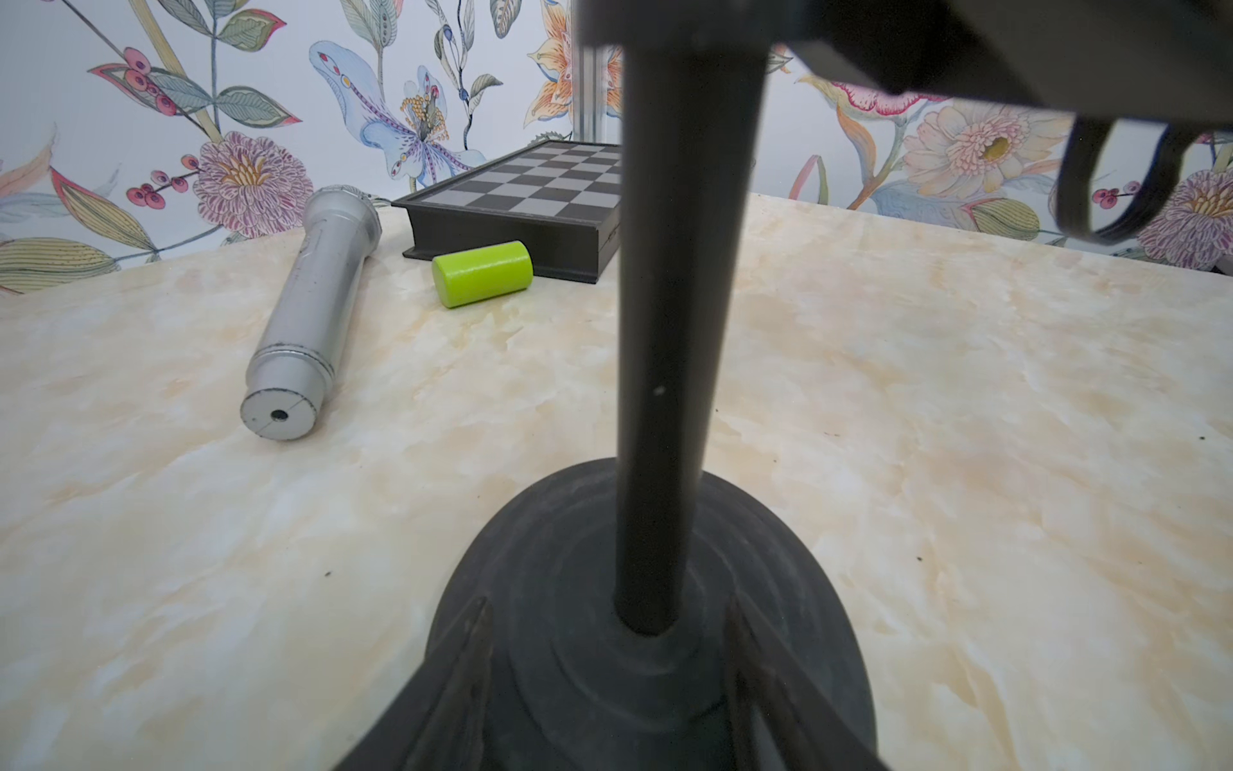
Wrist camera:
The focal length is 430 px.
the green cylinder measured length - 0.060 metres
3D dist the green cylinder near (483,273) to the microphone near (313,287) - 0.089 metres
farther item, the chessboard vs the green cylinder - the chessboard
